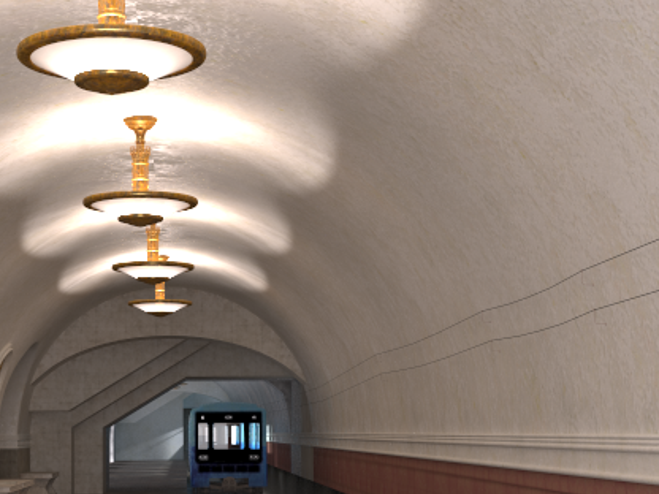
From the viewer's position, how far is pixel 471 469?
1233 cm

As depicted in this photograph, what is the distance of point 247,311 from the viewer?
87.3ft

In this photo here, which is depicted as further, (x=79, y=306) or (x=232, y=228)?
(x=79, y=306)

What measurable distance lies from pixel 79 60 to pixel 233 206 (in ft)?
29.9

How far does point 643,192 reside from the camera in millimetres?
6972

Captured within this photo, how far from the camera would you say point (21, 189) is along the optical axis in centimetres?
1381

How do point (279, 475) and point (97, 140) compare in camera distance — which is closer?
point (97, 140)

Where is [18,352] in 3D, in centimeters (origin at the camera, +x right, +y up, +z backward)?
(-509, -172, -2262)

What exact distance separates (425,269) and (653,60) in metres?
6.26

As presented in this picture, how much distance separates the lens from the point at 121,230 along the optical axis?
1865 centimetres

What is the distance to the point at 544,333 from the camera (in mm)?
9510

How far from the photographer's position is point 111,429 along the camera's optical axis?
60154 millimetres

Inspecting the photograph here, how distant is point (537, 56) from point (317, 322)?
13671 mm

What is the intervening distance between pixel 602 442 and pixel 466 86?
7.36ft

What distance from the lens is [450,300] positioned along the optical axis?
11.9 m

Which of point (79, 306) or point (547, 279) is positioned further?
point (79, 306)

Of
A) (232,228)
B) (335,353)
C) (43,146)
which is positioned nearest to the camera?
(43,146)

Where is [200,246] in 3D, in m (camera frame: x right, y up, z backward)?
(-1.88, 0.01, -20.37)

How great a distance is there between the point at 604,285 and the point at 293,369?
61.6 ft

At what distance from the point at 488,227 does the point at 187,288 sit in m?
17.2

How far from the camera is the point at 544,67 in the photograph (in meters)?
7.17

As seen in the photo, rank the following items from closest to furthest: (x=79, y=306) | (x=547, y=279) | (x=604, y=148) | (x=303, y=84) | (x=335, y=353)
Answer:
(x=604, y=148) → (x=547, y=279) → (x=303, y=84) → (x=335, y=353) → (x=79, y=306)

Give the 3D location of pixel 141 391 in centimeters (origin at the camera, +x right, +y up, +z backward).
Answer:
(-386, -298, -2863)
